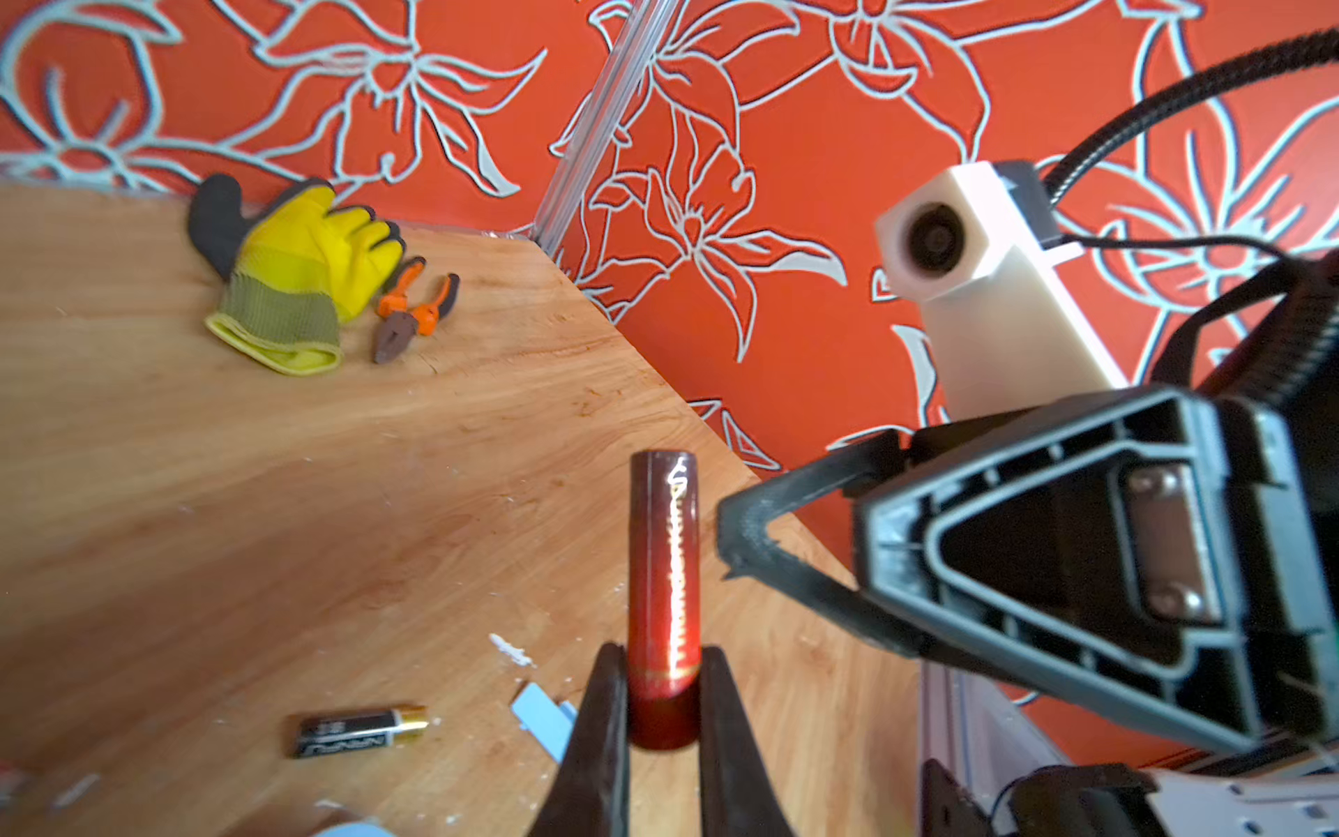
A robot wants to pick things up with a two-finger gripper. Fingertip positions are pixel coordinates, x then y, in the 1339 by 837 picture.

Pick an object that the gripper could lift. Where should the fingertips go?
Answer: [[355, 785], [367, 693]]

